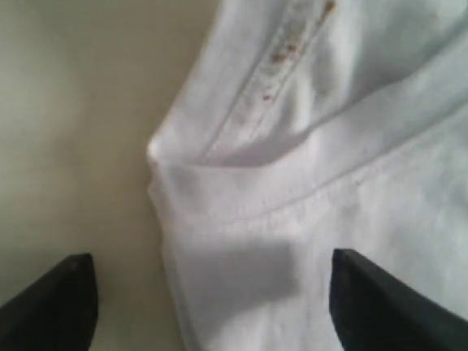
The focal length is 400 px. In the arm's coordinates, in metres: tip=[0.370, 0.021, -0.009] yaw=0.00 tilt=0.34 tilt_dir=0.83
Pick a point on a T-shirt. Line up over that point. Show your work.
T-shirt: at (311, 138)
Spot straight below the gripper: (206, 274)
Offset right in the image ≈ 0.037 m
Offset up in the image ≈ 0.042 m
Image right, in the arm's axes = (cos(yaw), sin(yaw)) = (cos(0.00), sin(0.00)) = (1.000, 0.000)
Image up, in the arm's axes = (-sin(yaw), cos(yaw)) = (0.000, 1.000)
Move = offset right · image right + offset up · image up = 0.037 · (1.000, 0.000) + 0.042 · (0.000, 1.000) = (0.037, 0.042) m
Goal = tip + move = (0.370, 0.021) + (0.037, 0.042) = (0.407, 0.063) m
Length of the move = √(0.037² + 0.042²) = 0.056 m
Lined up to begin with (within 0.02 m)? 0.056 ≥ 0.02, so no
